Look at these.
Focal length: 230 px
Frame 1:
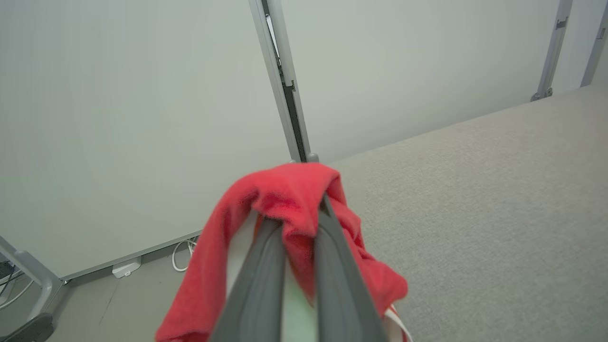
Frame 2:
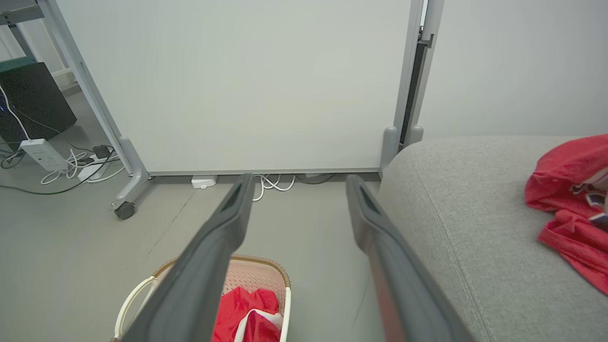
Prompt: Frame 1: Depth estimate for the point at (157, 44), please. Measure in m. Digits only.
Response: 0.562

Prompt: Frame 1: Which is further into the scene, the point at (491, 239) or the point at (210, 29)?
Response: point at (210, 29)

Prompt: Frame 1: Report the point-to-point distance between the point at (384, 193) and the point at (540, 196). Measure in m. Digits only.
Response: 0.212

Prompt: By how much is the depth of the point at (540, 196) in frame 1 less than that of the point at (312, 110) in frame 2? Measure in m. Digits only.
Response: 0.422

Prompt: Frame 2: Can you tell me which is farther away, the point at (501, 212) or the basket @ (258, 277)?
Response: basket @ (258, 277)

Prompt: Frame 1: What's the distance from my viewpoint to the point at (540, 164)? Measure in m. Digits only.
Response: 0.361

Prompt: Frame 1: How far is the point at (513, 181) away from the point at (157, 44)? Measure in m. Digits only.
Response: 0.792

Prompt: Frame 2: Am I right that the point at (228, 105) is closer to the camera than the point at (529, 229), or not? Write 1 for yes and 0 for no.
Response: 0

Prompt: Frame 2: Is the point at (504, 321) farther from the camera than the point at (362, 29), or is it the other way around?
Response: point at (362, 29)

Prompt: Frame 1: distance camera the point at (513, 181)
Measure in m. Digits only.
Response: 0.344

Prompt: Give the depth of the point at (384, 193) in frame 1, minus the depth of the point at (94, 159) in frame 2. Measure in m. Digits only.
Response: -0.782

